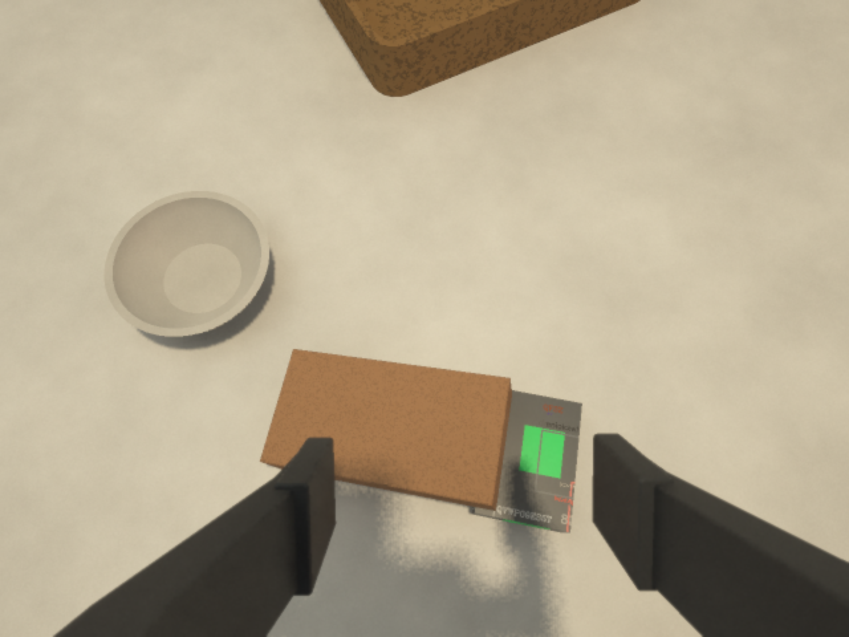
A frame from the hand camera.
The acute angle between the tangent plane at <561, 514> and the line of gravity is 90 deg.
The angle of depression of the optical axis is 68 deg.
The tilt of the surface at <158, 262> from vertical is 46 deg.
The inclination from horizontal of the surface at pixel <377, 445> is 10 deg.
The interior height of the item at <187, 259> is 0.020 m.
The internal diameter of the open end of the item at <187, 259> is 0.072 m.
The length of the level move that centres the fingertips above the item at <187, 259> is 0.170 m.
